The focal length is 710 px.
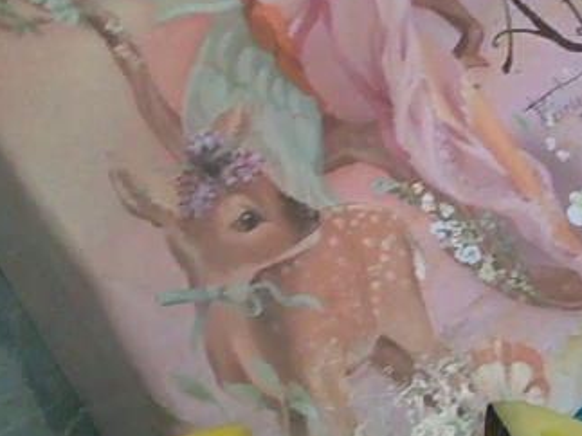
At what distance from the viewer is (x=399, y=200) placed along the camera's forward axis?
5.60 inches

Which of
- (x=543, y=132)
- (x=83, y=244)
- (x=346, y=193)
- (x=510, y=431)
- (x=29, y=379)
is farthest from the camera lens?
(x=29, y=379)

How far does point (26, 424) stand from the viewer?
184 millimetres

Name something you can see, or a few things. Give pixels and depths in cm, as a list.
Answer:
- box (330, 105): 14.4 cm

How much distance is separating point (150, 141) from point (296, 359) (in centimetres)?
4.6

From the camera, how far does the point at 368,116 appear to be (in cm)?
14.6

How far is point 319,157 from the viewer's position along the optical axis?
139 millimetres

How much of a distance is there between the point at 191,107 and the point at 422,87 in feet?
0.174

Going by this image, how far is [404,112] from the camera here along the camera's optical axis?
150 mm

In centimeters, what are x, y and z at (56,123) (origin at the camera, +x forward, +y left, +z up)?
(12.3, 3.9, 1.6)

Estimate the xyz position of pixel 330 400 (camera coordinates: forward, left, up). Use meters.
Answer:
(0.124, -0.007, -0.031)

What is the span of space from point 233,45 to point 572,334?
0.302 ft

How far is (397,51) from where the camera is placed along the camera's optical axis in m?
0.155

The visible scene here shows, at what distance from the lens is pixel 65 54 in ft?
0.417

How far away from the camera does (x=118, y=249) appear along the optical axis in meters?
0.119

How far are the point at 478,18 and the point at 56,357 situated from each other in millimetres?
136

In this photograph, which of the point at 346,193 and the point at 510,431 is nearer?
the point at 510,431

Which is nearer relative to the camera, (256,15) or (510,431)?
(510,431)
